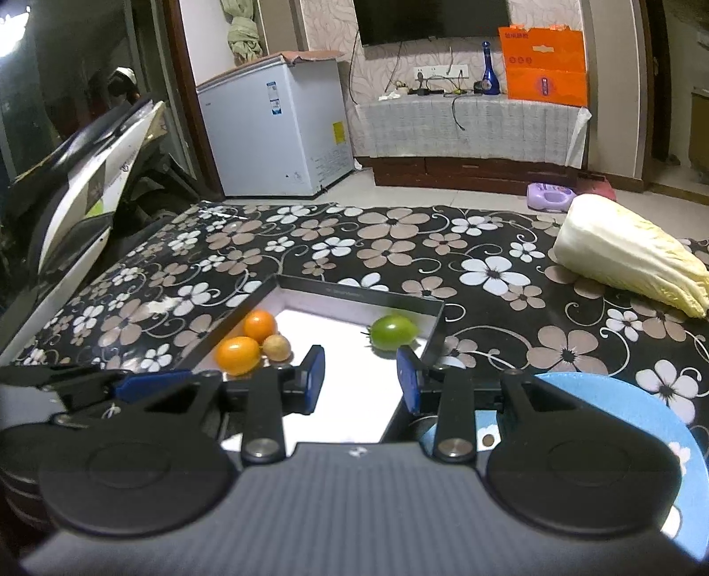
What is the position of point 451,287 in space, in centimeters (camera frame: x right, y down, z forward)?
(9.4, 1.5, 32.8)

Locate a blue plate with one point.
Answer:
(629, 408)

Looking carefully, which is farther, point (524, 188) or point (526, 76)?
point (524, 188)

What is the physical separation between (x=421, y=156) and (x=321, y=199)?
637 millimetres

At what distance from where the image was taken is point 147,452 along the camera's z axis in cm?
4.5

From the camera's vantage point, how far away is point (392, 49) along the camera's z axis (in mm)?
1737

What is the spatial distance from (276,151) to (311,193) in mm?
337

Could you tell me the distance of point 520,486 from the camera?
1.64 inches

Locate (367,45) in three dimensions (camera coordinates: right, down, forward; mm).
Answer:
(45, -1454, 1749)

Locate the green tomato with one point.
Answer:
[393,332]

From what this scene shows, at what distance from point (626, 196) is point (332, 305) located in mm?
2003

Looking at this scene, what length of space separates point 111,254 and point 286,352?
105.9cm

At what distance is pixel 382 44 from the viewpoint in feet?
5.677

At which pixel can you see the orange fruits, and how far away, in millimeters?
[239,353], 255 millimeters

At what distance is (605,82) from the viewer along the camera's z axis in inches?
48.42

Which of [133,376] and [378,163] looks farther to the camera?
[378,163]

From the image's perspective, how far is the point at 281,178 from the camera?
191.4 centimetres

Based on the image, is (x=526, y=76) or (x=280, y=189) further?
(x=280, y=189)

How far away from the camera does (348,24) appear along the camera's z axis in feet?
5.633

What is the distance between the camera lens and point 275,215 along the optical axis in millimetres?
570
